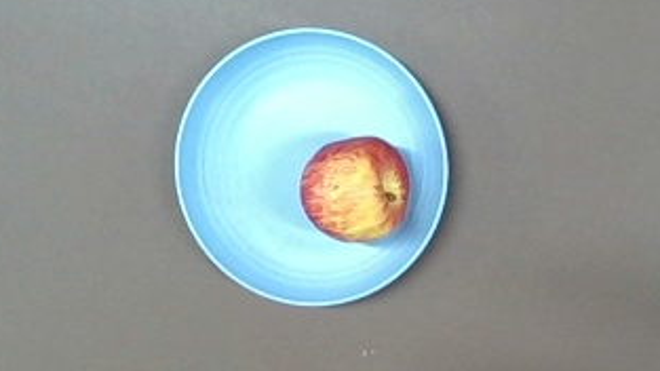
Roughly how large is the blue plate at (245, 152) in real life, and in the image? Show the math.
Physical span ≈ 20.1 cm
Opposite edges: (313, 28), (313, 306)
Span in pixels = 306 - 28 = 278 px
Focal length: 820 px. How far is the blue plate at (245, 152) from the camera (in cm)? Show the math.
Distance from the camera = focal length * physical span / span in pixels = 820 * 20.1 / 278 = 59.3 cm
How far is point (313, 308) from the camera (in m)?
0.630
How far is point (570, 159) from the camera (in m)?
0.601
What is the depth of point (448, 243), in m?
0.616
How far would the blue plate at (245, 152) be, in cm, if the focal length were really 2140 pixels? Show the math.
Distance from the camera = focal length * physical span / span in pixels = 2140 * 20.1 / 278 = 154.7 cm
